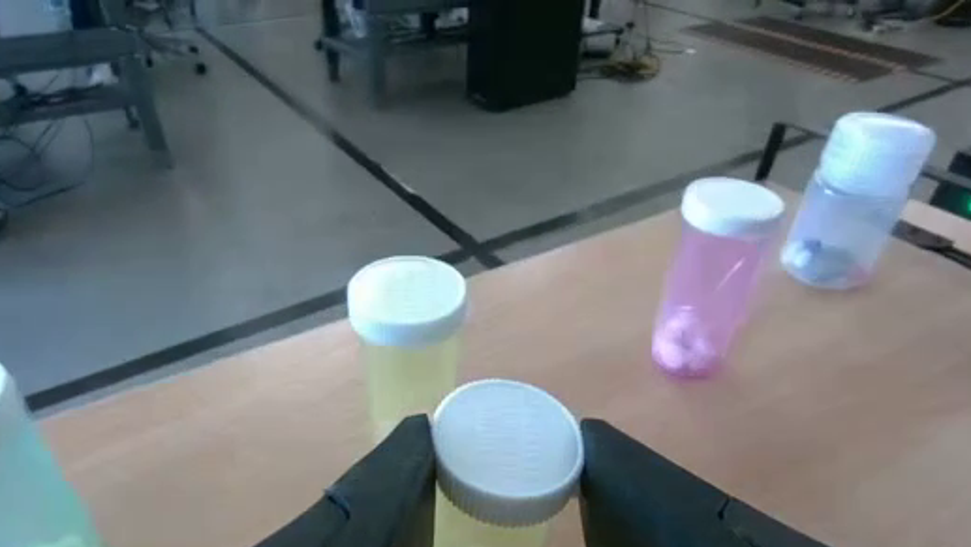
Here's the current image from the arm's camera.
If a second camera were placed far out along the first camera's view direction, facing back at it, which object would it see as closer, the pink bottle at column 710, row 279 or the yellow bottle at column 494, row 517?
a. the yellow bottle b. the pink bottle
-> b.
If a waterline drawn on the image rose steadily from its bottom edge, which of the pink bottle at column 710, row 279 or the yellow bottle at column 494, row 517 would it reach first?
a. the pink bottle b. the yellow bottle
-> b.
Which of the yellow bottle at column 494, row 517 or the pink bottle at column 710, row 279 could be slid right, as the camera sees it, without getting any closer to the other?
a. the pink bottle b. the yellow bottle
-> a.
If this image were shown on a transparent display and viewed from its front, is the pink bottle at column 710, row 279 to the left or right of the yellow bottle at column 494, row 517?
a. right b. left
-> a.
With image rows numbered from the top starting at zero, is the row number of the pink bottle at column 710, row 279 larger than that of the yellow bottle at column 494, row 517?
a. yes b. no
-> b.
